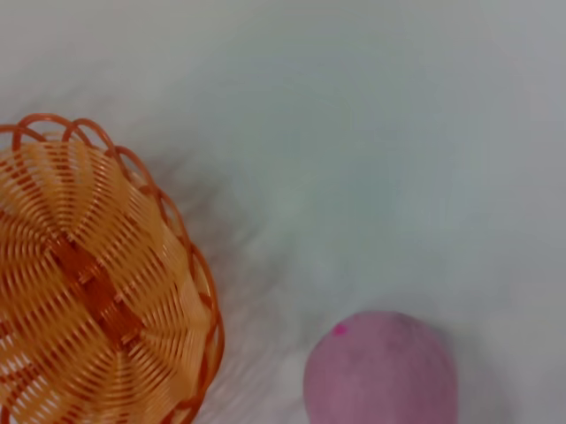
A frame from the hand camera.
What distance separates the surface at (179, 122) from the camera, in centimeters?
30.9 centimeters
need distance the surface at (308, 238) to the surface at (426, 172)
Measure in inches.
2.8 inches
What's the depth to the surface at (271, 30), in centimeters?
32.0 centimeters
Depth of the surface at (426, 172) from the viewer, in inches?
11.0 inches
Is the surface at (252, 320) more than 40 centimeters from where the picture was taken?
nope
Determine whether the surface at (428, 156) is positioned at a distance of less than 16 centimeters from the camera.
nope
